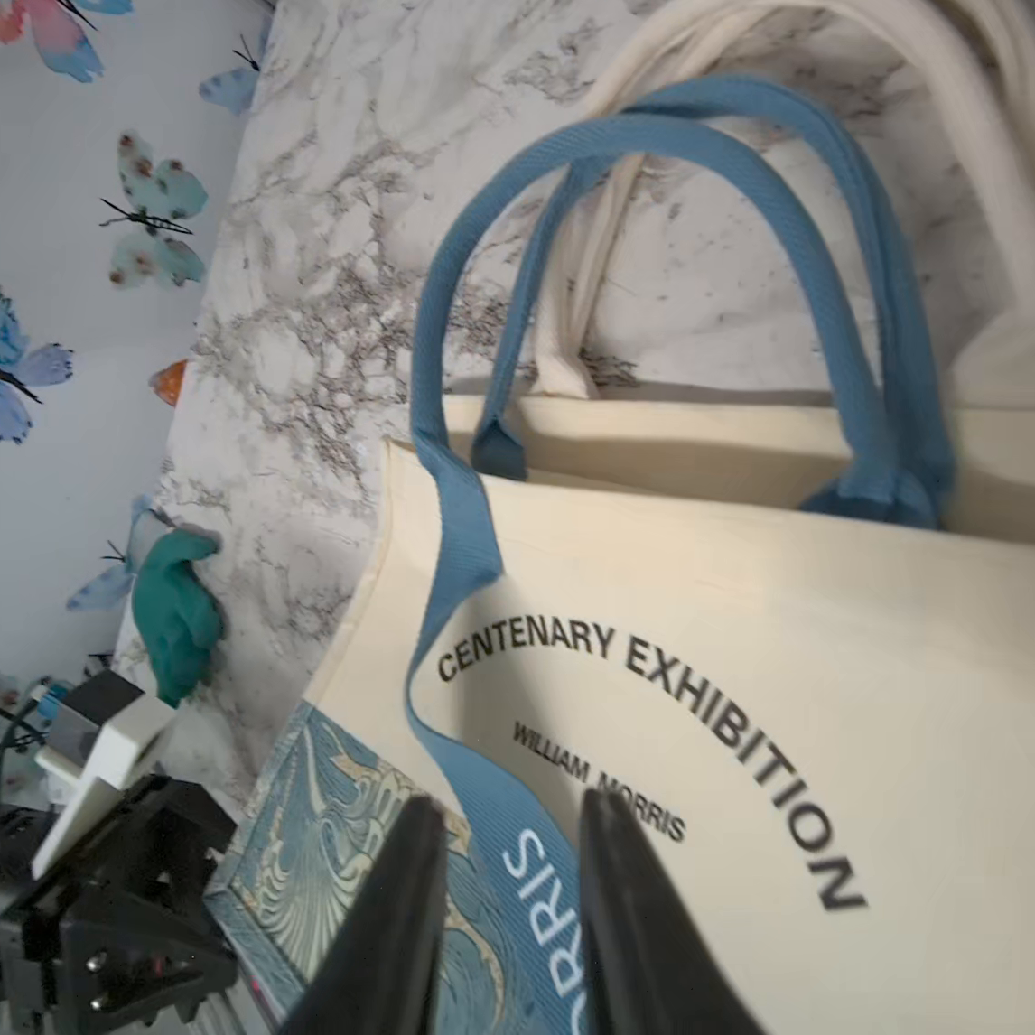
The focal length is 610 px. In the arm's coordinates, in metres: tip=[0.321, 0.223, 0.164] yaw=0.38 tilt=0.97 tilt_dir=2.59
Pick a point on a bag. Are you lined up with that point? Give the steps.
Bag: at (983, 773)
Spot straight below the gripper: (758, 756)
Gap right in the image: about 0.055 m
Gap up in the image: about 0.003 m
Image right, in the arm's axes = (cos(yaw), sin(yaw)) = (cos(0.38), sin(0.38)) = (0.929, 0.371)
Image up, in the arm's axes = (-sin(yaw), cos(yaw)) = (-0.371, 0.929)
Move = gap right * image right + gap up * image up = 0.055 * (0.929, 0.371) + 0.003 * (-0.371, 0.929) = (0.050, 0.023) m
Goal = tip + move = (0.321, 0.223) + (0.050, 0.023) = (0.371, 0.246) m
Length of the move = sqrt(0.050^2 + 0.023^2) = 0.055 m
Lined up (within 0.02 m)? 0.055 >= 0.02, so no
